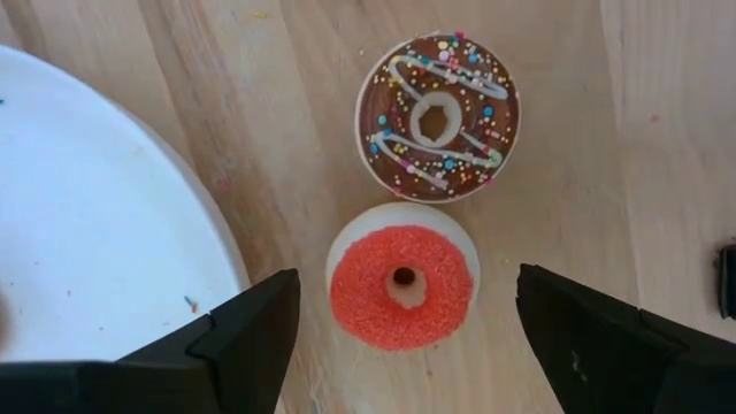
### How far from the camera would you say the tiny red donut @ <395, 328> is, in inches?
Roughly 4.5 in.

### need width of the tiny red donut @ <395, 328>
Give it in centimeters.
Looks like 4.3 cm.

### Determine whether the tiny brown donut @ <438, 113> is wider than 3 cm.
Yes.

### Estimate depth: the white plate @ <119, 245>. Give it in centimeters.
13.9 cm or so.

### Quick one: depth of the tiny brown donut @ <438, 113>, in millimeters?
Roughly 106 mm from the viewpoint.

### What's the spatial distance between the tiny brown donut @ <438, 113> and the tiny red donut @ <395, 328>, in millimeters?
Approximately 66 mm.

